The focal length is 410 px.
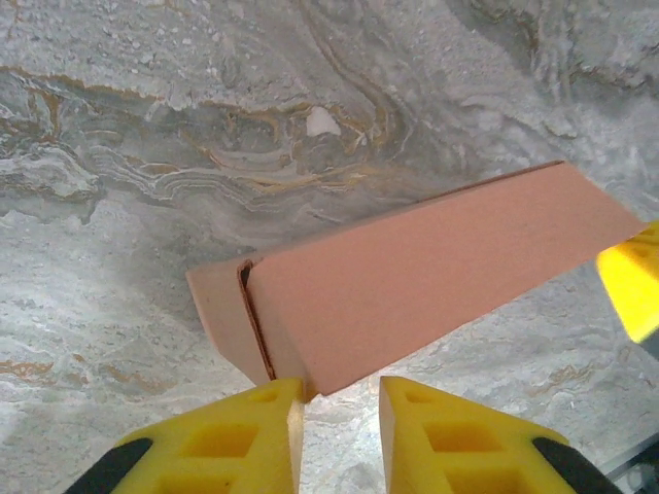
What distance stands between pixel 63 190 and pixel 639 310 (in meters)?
0.25

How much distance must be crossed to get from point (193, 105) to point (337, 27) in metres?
0.10

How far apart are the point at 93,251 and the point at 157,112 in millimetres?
75

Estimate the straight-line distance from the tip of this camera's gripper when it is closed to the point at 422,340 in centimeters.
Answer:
2.8

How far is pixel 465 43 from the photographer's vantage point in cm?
28.5

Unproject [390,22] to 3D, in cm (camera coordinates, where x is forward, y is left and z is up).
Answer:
(26.0, -3.6, 14.6)

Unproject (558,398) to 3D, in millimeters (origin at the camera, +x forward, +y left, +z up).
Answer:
(312, -175, -118)

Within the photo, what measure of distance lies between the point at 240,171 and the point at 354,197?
0.07m

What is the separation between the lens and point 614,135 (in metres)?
0.35

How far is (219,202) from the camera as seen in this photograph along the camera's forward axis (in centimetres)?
21.3

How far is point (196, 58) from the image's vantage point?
21.0 cm

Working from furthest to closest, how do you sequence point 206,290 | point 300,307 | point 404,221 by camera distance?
point 206,290 → point 404,221 → point 300,307

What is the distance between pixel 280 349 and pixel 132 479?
0.06m

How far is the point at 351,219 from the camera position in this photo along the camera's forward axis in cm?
24.4

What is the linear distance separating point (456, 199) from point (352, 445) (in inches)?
6.67

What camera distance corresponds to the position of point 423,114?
269mm

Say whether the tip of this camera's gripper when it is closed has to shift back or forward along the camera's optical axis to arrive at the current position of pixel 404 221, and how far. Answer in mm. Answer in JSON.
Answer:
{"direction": "forward", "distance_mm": 37}

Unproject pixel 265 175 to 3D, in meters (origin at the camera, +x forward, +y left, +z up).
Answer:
(0.223, 0.038, 0.040)

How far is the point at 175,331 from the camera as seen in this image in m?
0.20

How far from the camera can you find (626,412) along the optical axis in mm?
346

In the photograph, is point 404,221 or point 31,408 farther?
point 31,408

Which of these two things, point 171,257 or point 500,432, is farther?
point 171,257

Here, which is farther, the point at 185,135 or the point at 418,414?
the point at 185,135

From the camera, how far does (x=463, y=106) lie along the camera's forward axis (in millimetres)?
283

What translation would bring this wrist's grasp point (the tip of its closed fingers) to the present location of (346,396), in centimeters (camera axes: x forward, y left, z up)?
(14.6, -0.6, -5.3)

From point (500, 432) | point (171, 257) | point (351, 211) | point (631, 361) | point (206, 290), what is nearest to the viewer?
point (500, 432)

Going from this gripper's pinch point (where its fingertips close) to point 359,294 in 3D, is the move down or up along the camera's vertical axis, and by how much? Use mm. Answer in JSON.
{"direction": "up", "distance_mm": 22}
